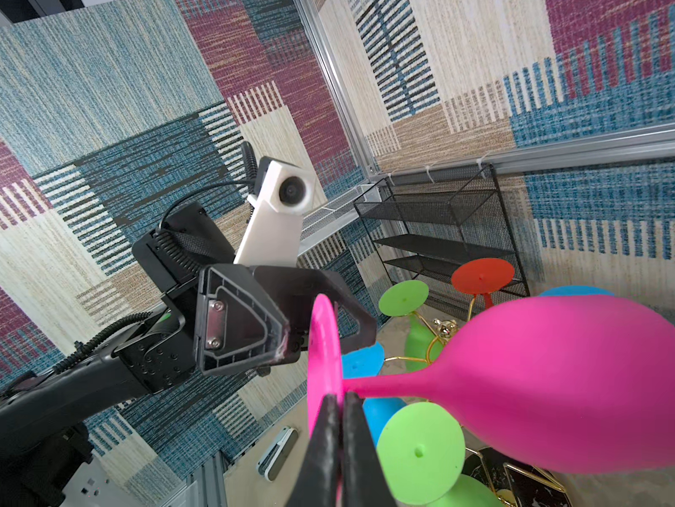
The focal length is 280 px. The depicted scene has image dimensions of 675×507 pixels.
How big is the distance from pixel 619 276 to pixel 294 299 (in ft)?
1.866

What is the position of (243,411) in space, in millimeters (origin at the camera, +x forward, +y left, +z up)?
(785, 256, -402)

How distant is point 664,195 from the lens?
38.2cm

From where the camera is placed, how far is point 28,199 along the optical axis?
538mm

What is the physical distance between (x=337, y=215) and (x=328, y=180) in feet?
0.362

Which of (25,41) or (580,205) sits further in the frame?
(25,41)

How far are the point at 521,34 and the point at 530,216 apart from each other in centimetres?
29.1

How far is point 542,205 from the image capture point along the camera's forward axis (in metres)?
0.521

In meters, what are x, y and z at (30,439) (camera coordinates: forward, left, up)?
(0.269, 0.286, -0.161)

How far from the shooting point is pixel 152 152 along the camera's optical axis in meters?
0.619

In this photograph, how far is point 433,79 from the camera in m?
0.551

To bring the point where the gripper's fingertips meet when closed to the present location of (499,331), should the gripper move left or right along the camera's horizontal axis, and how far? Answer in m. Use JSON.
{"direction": "right", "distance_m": 0.076}

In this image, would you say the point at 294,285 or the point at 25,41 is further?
the point at 25,41

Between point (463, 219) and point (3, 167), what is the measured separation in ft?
2.717

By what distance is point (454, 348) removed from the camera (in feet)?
0.455

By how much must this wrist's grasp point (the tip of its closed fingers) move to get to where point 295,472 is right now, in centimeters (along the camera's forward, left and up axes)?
(51.9, 8.9, -38.7)

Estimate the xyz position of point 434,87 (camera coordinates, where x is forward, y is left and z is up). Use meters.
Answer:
(0.558, -0.192, 0.307)

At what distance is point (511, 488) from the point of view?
0.415m

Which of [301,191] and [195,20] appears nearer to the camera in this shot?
[301,191]

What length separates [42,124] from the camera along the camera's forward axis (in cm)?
53.4

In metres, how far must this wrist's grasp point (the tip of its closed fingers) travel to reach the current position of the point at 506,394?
0.075

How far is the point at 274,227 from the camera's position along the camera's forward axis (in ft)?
0.726

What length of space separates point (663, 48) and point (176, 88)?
0.794 meters

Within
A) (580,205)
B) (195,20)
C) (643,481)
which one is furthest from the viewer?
(195,20)

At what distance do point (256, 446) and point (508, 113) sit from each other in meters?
0.868

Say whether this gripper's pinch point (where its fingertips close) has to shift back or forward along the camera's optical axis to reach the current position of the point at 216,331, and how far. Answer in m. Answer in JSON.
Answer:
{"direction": "forward", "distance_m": 0.087}

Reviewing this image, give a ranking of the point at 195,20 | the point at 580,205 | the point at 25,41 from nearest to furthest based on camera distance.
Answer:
1. the point at 580,205
2. the point at 25,41
3. the point at 195,20
